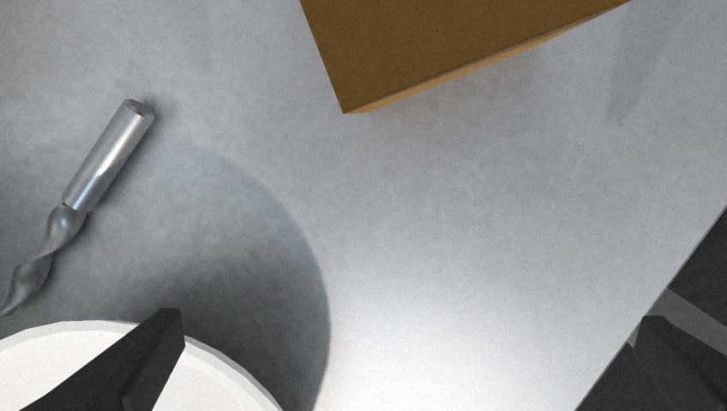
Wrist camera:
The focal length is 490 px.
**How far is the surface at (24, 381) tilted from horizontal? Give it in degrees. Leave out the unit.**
50

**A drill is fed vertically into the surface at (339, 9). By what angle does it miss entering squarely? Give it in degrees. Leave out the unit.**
0

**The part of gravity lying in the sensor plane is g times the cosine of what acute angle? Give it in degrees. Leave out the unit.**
78

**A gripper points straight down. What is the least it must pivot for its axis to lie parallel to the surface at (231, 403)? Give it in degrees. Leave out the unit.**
89

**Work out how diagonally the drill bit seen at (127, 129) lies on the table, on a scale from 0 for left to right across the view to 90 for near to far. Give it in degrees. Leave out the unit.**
52

